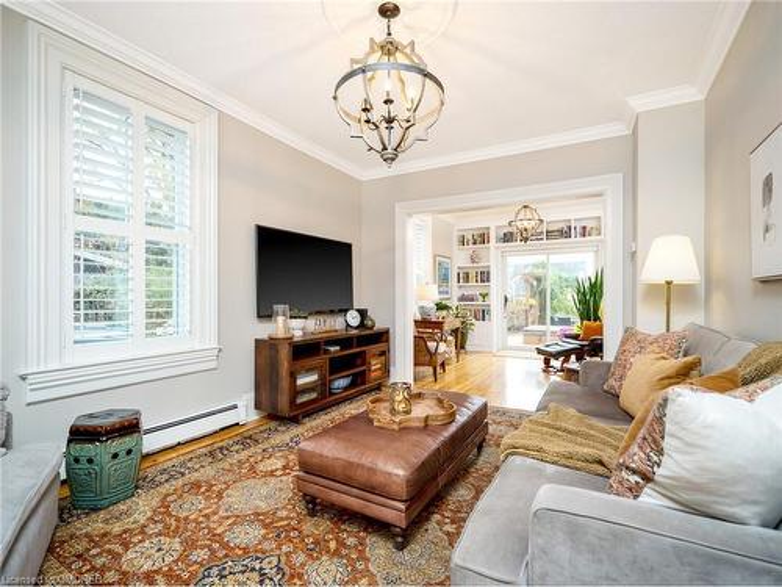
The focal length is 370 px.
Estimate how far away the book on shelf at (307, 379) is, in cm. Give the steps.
Opposite edges: (295, 380), (319, 375)
Physical size ~ 21.3 cm
Size in the image = sqrt((319 - 295)**2 + (380 - 375)**2) = 25 px
Depth = focal length * physical size / size in the image = 370 * 21.3 / 25 = 315.2 cm
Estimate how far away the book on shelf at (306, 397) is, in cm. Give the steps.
Opposite edges: (295, 399), (318, 391)
Physical size ~ 21.5 cm
Size in the image = sqrt((318 - 295)**2 + (399 - 391)**2) = 24 px
Depth = focal length * physical size / size in the image = 370 * 21.5 / 24 = 331.5 cm
